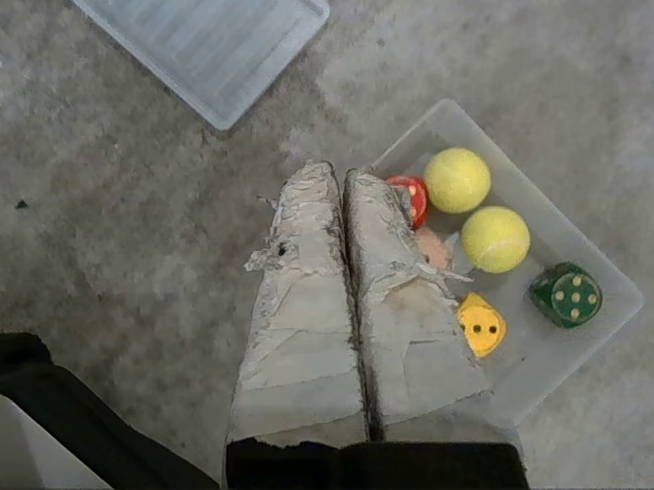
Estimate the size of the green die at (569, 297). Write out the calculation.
Physical span: about 5.8 cm
Edges: (544, 272), (590, 318)
Apparent span = sqrt((590 - 544)^2 + (318 - 272)^2) = 65 px
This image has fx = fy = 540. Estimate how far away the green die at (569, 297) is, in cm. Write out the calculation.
Depth = focal length * physical span / apparent span = 540 * 5.8 / 65 = 48.2 cm
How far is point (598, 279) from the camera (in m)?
0.510
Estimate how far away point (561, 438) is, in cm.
54.9
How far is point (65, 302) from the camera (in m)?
0.593
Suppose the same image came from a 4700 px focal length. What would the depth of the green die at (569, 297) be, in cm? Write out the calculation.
Depth = focal length * physical span / apparent span = 4700 * 5.8 / 65 = 419.4 cm
